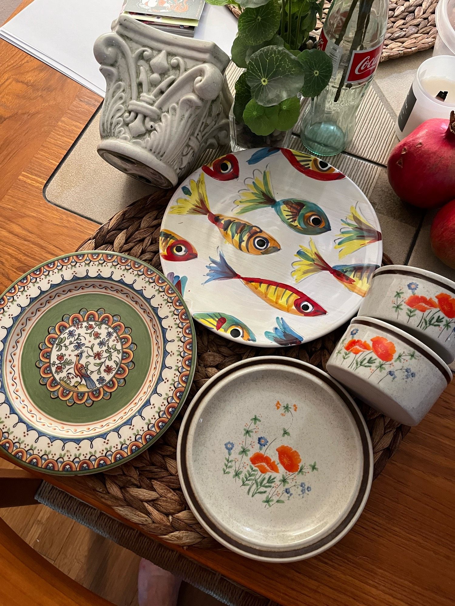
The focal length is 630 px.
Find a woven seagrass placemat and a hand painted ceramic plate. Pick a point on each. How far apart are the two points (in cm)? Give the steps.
Woven seagrass placemat: pixel (158, 464), depth ≈ 61.3 cm
Hand painted ceramic plate: pixel (271, 246), depth ≈ 68.0 cm
Difference in the image plane ≈ 24.8 cm
Depth difference = 68.0 - 61.3 = 6.7 cm
Total distance = √(difference in the image plane² + depth difference²) = √(24.8² + 6.7²) = 25.7 cm
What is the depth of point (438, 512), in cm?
61.5
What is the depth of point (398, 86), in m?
0.811
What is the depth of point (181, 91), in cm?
62.4
